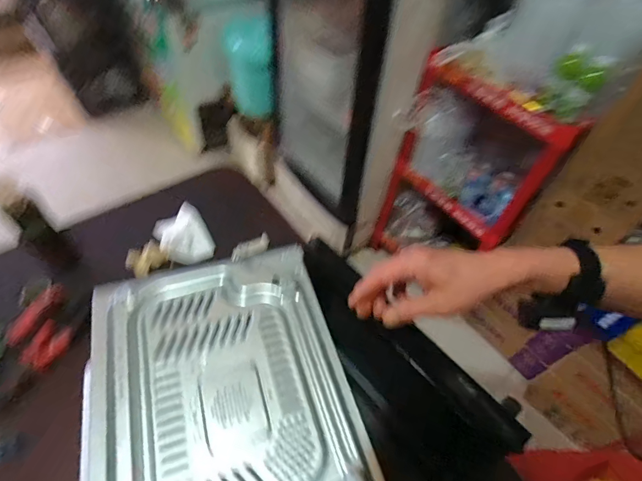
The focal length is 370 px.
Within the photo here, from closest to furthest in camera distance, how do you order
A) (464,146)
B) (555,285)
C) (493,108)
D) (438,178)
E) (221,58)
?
(555,285), (493,108), (464,146), (438,178), (221,58)

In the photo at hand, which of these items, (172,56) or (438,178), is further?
(172,56)

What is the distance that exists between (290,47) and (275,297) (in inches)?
48.40

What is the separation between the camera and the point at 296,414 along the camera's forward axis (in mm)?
373

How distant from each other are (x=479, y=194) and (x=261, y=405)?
3.321ft

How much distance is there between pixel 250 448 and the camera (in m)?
0.351

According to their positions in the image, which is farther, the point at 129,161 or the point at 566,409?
the point at 129,161

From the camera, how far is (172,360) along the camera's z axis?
1.303ft

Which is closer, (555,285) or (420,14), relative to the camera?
(555,285)

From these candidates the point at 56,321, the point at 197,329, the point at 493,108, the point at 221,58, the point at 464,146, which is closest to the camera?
the point at 197,329

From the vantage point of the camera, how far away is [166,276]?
1.499ft

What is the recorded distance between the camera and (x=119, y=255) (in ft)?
2.920

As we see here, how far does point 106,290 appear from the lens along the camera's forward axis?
0.454m

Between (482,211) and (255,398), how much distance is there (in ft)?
3.341

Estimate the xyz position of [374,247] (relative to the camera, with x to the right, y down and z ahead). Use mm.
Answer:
(235, 31, 1609)

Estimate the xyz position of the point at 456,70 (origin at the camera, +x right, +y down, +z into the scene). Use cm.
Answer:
(37.2, -46.9, 99.9)

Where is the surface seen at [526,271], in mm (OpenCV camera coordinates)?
(212, 32, 376)

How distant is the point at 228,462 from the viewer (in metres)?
0.344

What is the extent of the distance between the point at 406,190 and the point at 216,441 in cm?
121.8

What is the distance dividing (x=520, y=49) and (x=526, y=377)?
1.130 m

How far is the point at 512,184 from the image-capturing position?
1.102 meters

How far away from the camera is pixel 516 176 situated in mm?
1102

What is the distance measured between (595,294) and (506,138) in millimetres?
815
